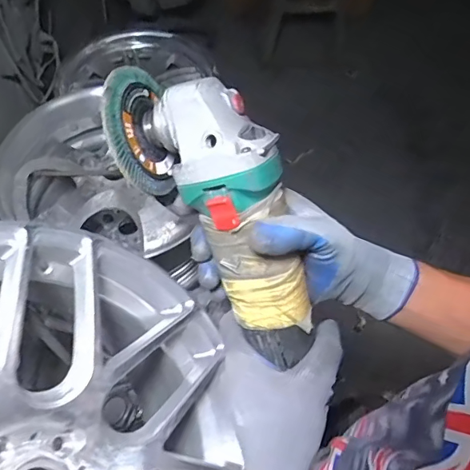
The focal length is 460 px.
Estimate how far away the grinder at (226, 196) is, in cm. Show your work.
Edges: (109, 74), (312, 344)
Real size ≈ 25.2 cm
Size in pixels = sqrt((312 - 109)^2 + (344 - 74)^2) = 338 px
Depth = focal length * real size / size in pixels = 460 * 25.2 / 338 = 34.3 cm
